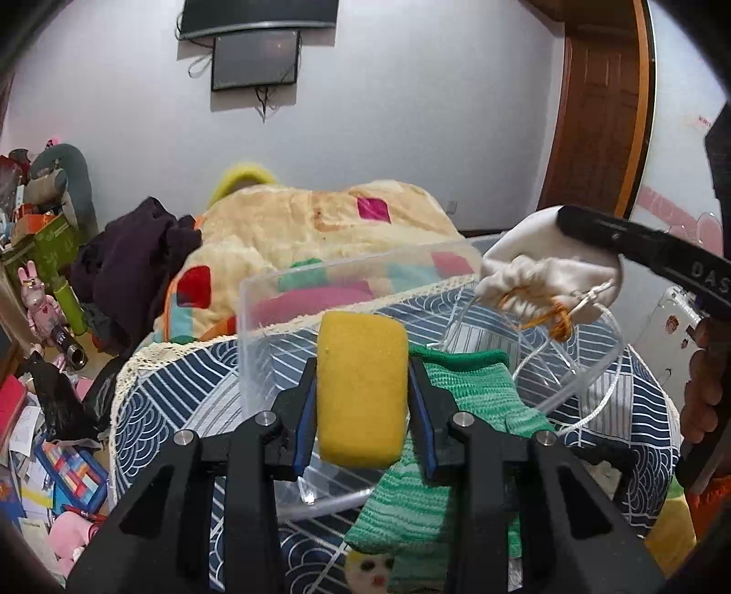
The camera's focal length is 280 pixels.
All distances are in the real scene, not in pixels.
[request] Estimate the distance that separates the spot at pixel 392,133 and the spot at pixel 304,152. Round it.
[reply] Estimated: 0.5 m.
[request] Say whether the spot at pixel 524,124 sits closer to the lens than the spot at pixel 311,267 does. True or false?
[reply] False.
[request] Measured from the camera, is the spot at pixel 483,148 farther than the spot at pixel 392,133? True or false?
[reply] True.
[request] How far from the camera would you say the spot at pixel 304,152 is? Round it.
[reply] Its depth is about 1.3 m.
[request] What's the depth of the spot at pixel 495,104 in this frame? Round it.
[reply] 1.4 m, roughly.
